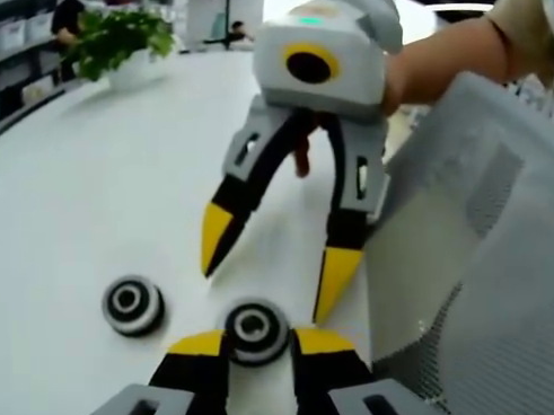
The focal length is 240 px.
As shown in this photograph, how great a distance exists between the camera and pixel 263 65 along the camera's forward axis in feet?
0.365

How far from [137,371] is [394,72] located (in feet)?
0.981

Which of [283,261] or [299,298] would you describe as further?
[283,261]

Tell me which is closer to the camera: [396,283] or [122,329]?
[122,329]

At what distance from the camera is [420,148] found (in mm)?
200

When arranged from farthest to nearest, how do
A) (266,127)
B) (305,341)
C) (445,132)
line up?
(445,132) > (266,127) > (305,341)

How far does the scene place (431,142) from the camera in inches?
7.46

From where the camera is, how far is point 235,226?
0.498 feet

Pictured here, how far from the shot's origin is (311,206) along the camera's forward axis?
9.24 inches

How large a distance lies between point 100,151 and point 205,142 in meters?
0.171

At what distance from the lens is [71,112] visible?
46.7cm

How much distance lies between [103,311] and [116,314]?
1.2 centimetres

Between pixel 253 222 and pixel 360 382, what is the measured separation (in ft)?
0.537

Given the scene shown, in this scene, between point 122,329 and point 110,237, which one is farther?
point 110,237

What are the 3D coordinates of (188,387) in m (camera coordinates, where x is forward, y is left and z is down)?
(0.056, 0.026, 0.056)

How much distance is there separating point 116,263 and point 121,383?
98mm

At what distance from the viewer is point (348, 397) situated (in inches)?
2.01

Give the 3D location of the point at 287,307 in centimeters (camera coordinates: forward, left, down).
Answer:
(15.4, -0.8, 6.8)

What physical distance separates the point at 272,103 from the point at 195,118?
282 millimetres

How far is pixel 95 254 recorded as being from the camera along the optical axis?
0.161 metres

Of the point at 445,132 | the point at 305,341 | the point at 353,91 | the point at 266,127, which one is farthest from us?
the point at 445,132

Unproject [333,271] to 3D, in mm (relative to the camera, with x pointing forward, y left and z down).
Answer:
(128, -32, 35)

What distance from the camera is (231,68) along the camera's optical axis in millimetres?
815
